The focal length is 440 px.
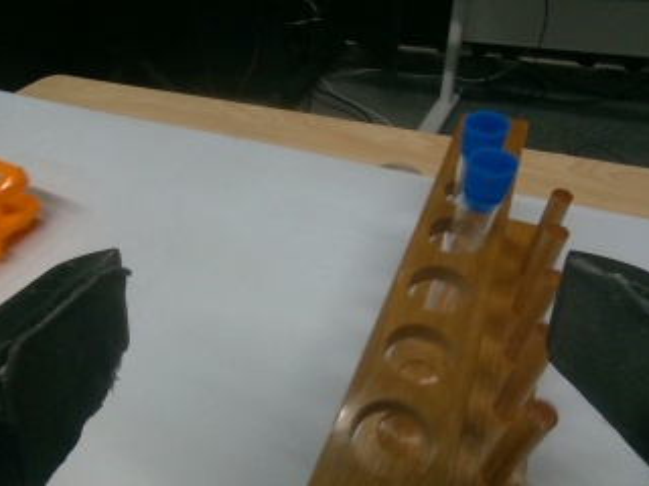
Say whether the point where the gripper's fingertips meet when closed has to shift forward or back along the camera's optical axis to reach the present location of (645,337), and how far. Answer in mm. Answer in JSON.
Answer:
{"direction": "back", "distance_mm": 43}

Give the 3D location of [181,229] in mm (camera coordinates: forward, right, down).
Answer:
(325, -108, -10)

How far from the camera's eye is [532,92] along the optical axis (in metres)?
1.77

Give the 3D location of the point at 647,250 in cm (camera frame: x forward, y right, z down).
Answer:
(29.1, 20.2, 0.4)

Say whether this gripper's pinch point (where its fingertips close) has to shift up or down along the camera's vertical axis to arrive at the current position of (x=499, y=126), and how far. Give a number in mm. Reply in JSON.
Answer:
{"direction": "up", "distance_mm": 51}

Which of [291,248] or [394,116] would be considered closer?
[291,248]

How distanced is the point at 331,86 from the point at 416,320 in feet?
6.22

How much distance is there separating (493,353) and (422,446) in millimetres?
114

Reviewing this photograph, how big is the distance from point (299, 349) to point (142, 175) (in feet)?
0.76

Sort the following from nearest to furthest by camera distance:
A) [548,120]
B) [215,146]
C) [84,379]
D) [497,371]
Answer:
[84,379] < [497,371] < [215,146] < [548,120]

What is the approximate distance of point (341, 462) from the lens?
12.3 centimetres

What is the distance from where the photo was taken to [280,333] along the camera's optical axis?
25.6cm

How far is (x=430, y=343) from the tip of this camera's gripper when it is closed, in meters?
0.06

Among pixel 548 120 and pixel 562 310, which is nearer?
pixel 562 310

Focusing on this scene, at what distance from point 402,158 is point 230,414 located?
0.28m

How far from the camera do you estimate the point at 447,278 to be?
0.17m

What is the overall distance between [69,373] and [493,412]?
0.19 metres

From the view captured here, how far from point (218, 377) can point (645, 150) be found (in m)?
1.66

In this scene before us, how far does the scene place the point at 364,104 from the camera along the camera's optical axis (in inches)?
70.10

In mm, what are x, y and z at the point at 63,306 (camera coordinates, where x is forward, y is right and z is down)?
(64, -40, 10)

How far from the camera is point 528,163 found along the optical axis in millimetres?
400

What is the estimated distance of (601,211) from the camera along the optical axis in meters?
0.32

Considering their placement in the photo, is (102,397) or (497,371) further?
(497,371)

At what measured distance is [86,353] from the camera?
0.228 ft

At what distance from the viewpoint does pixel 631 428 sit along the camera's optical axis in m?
0.07

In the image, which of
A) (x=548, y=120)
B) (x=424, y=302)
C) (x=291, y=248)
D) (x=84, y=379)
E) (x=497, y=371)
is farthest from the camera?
(x=548, y=120)

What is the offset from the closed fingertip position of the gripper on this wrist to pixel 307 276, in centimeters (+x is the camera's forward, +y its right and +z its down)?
(17.4, -1.2, 1.5)
